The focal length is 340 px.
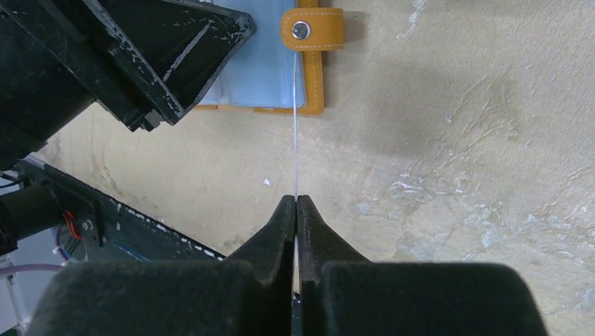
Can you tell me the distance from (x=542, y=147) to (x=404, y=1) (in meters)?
0.105

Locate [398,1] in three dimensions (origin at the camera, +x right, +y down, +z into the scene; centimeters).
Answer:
(5.5, -9.2, 18.4)

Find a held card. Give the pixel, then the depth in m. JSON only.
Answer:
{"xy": [295, 130], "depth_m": 0.238}

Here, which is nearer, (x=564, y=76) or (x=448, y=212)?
(x=564, y=76)

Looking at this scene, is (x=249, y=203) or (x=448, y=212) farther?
(x=249, y=203)

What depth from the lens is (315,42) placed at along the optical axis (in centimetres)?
18.4

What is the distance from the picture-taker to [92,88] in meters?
0.155

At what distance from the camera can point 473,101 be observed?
7.13 inches

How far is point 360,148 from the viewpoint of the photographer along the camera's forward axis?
0.224 meters

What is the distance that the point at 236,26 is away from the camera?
20.5 cm

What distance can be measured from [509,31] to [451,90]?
3.7cm

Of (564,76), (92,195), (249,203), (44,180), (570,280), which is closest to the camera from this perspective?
(564,76)

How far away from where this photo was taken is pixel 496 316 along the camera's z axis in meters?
0.031

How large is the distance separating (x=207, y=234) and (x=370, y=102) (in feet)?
0.701

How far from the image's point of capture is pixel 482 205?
7.68 inches

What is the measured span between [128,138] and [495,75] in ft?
1.103

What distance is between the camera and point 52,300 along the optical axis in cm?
3.2

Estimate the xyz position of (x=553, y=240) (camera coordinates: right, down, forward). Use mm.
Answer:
(139, 39, 182)
